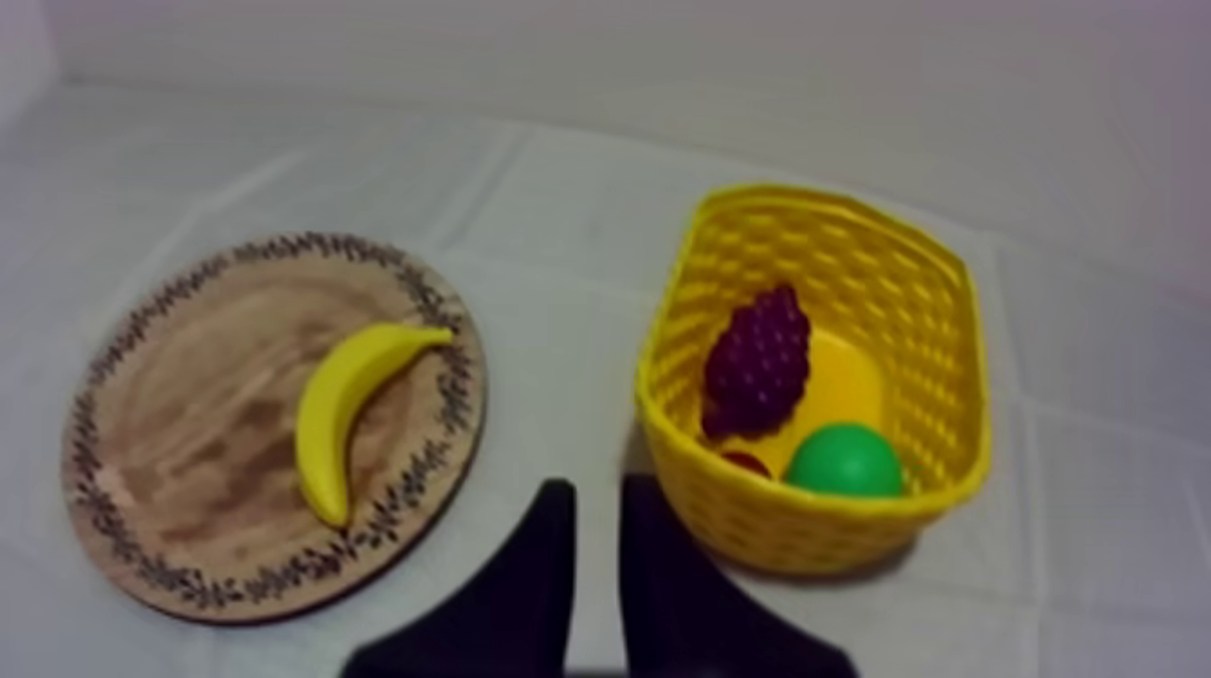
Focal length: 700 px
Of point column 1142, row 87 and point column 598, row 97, point column 598, row 97 is lower.
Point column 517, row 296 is 0.0 cm above the tabletop.
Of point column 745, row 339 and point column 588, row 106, point column 745, row 339 is higher.
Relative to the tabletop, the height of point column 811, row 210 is 9.1 cm.
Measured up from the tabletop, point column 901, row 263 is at 7.4 cm.
